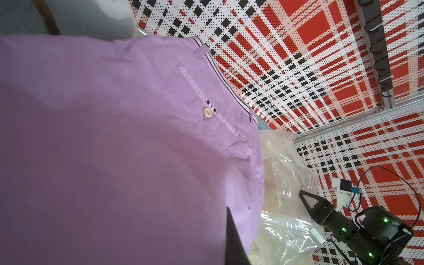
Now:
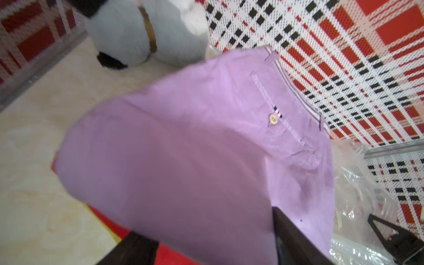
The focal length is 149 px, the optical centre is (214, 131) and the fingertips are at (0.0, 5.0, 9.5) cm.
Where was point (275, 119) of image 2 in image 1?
[210, 113]
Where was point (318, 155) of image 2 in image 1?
[249, 144]
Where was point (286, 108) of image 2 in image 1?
[219, 102]
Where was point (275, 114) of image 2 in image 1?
[209, 108]
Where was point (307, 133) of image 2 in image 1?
[240, 125]
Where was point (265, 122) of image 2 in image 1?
[200, 115]
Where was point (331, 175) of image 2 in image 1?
[261, 161]
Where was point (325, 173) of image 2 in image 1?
[256, 160]
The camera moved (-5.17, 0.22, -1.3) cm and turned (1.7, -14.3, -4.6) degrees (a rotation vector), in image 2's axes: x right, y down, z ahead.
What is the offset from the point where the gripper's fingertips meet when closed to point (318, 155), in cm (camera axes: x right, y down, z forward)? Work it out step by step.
Match in image 1: (249, 144)
Lens distortion: small
With the camera's turn undone = (249, 144) rotated by (-1.7, 14.3, 4.6) degrees = (290, 155)
Shift in x = 290 - 318 = -28 px
Pixels from centre = 290 - 214 = 76 px
Depth = (focal length * move right - pixels from centre * move ahead) / shift = (149 * (-5.17) - 76 * (-1.3)) / (-28) = (-770.33 - (-98.8)) / (-28) = -671.53 / (-28) = 24.0 cm
Right of the camera: about 16.7 cm
Down from the camera: about 3.7 cm
Offset = (right, down, depth) - fingertips = (16.7, 3.7, 24.0) - (0.0, 5.0, 9.5) = (16.7, -1.3, 14.5) cm
Between the fingers? no
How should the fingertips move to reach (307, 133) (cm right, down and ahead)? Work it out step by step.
Match in image 1: (240, 125)
Lens distortion: small
With the camera's turn undone = (240, 125) rotated by (-1.7, 14.3, 4.6) degrees = (281, 133)
Shift in x = 281 - 307 = -26 px
Pixels from centre = 281 - 214 = 67 px
Depth = (focal length * move right - pixels from centre * move ahead) / shift = (149 * (-5.17) - 67 * (-1.3)) / (-26) = (-770.33 - (-87.1)) / (-26) = -683.23 / (-26) = 26.3 cm
Right of the camera = (x - centre x) * depth / focal length = (307 - 214) * 26.3 / 149 = 16.4 cm
Down from the camera = (y - centre y) * depth / focal length = (133 - 131) * 26.3 / 149 = 0.4 cm
Offset = (right, down, depth) - fingertips = (16.4, 0.4, 26.3) - (0.0, 5.0, 9.5) = (16.4, -4.6, 16.8) cm
Between the fingers? no
